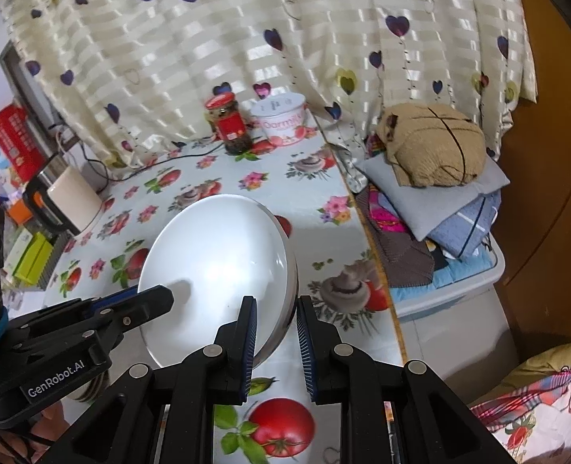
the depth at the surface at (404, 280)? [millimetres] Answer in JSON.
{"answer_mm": 534}
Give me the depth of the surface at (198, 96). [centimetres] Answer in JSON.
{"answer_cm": 52.4}
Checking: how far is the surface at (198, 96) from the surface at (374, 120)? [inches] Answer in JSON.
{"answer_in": 18.6}
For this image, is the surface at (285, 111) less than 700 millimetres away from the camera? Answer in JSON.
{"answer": true}
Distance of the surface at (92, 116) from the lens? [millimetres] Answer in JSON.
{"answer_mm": 480}
